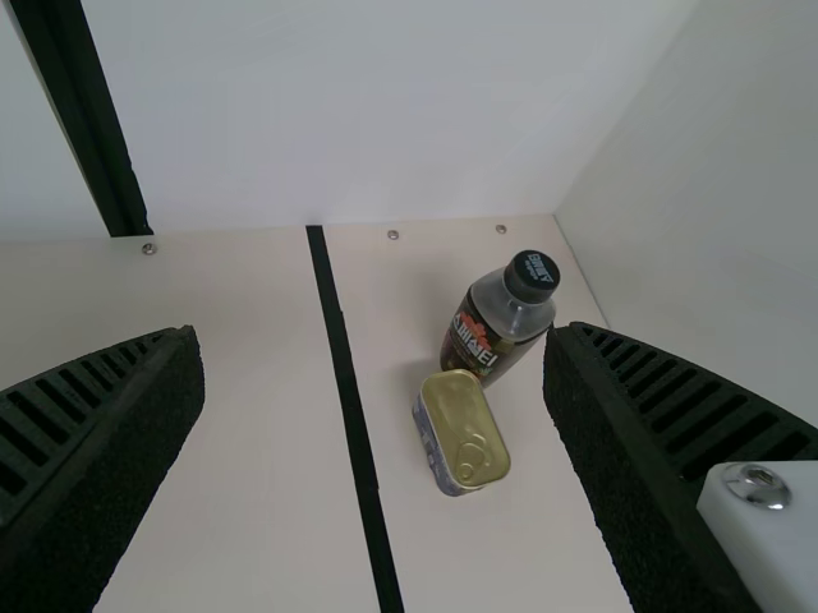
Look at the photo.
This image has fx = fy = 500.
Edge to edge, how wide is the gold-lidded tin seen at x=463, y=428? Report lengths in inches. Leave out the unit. 2.5
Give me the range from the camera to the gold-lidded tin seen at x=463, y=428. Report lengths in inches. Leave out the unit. 16.6
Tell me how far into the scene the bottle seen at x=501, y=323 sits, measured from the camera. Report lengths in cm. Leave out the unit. 39.5
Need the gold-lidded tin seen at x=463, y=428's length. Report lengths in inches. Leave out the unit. 4.0
